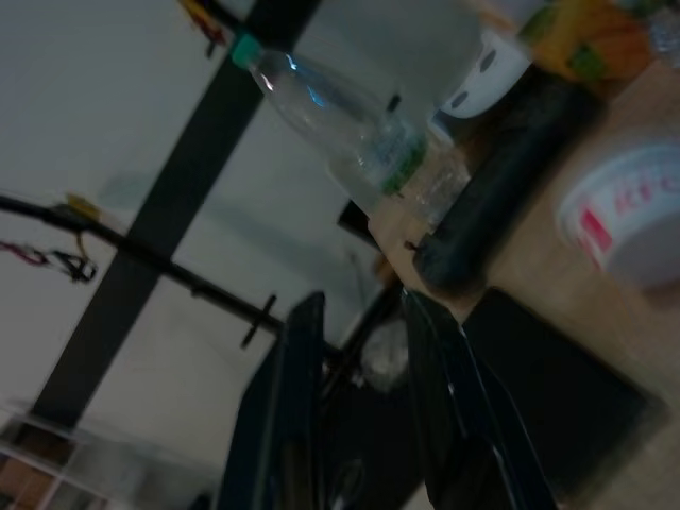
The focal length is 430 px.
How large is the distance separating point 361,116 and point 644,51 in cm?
23.3

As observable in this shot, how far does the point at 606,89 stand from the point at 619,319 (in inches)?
7.72

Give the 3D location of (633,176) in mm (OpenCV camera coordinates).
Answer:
(143, -36, 210)

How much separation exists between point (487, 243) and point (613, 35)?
0.591 ft

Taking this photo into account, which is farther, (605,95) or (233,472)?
(605,95)

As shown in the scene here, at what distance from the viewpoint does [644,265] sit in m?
0.217

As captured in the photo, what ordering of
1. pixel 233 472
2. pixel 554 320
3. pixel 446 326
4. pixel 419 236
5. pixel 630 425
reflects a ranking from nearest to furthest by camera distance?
pixel 233 472, pixel 446 326, pixel 630 425, pixel 554 320, pixel 419 236

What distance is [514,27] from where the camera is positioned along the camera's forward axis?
32.9 centimetres

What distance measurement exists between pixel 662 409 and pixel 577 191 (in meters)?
0.113

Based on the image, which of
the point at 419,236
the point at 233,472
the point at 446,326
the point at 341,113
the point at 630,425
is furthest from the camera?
the point at 419,236

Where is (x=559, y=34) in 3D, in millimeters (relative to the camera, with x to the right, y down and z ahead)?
(160, -159, 318)

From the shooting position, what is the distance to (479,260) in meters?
0.396

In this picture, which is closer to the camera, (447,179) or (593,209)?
(593,209)

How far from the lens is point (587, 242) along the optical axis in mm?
226

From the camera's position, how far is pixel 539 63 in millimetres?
364

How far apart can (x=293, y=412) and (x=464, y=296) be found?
1.182 ft

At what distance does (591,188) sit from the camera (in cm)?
22.6

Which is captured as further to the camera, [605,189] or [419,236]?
[419,236]

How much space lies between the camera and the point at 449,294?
1.355 ft

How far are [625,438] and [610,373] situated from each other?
36 mm

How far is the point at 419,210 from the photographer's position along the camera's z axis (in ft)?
1.565

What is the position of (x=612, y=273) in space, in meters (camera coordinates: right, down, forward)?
(0.139, 0.012, 0.220)

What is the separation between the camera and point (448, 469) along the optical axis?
70mm
